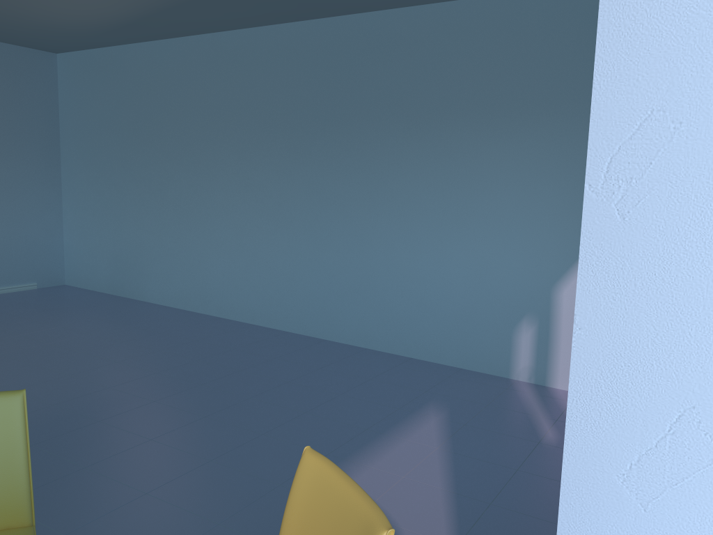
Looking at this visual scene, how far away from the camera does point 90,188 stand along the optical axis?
255 inches

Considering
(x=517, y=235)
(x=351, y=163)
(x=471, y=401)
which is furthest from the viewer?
(x=351, y=163)

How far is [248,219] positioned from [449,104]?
77.8 inches

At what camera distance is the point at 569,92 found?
3.85m

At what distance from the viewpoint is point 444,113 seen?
4273mm

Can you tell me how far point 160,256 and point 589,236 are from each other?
5.72 metres

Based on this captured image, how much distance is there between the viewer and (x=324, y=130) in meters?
4.79

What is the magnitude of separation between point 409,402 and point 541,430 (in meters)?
0.75

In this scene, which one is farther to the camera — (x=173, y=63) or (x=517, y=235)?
(x=173, y=63)

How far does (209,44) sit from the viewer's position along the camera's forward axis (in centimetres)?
544

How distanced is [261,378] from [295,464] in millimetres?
1213

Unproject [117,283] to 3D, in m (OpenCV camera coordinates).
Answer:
(-2.47, 0.17, 6.38)

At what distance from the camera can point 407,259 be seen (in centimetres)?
439

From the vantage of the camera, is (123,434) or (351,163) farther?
(351,163)

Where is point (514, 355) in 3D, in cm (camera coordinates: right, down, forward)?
(103, 57, 400)

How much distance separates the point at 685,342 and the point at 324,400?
10.0ft

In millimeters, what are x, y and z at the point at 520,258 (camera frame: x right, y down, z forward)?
(1055, -56, 3971)

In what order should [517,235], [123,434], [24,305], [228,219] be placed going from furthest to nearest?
[24,305] > [228,219] > [517,235] > [123,434]

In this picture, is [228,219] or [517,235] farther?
[228,219]

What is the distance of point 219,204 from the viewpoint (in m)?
5.41

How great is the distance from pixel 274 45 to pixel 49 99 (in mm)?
3003

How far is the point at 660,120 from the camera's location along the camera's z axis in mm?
591

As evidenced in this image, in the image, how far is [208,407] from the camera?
133 inches
